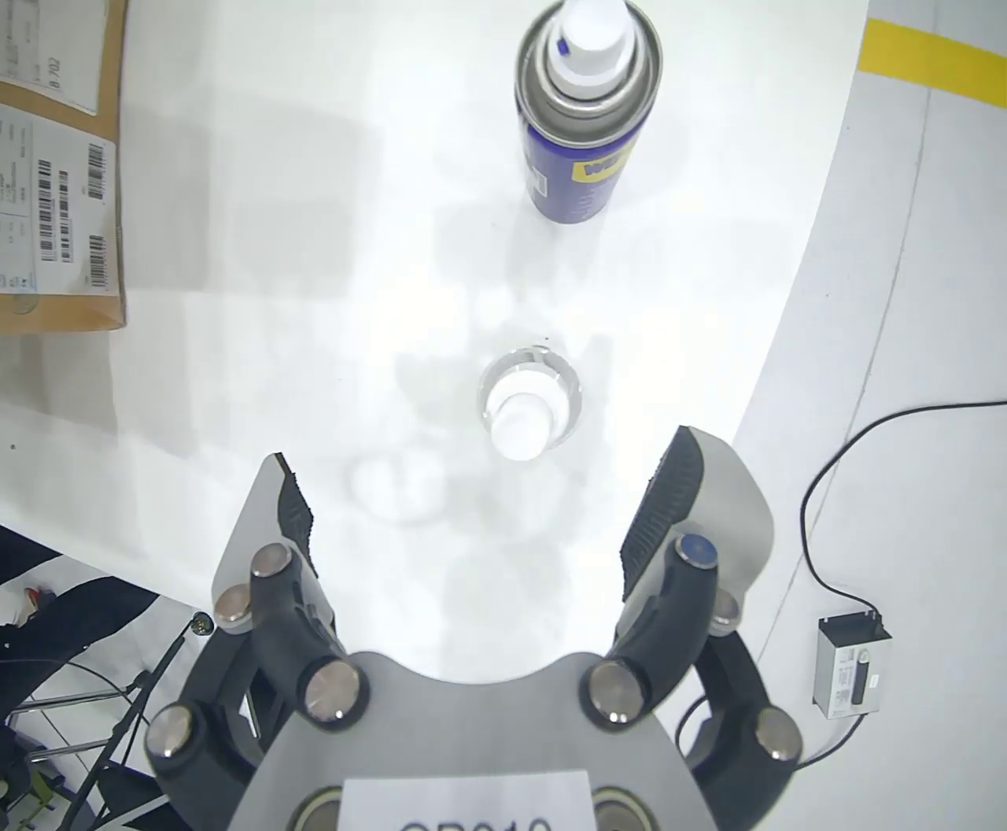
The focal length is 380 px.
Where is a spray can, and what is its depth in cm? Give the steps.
Location: (586, 118)
Edges: (518, 112), (650, 112)
Size in pixels = 650 − 518 = 132 px
True size ≈ 3.8 cm
Depth = focal length × true size / size in pixels = 380 × 3.8 / 132 = 10.9 cm
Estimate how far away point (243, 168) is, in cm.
21.3
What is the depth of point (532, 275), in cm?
20.3
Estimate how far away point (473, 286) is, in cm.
21.0
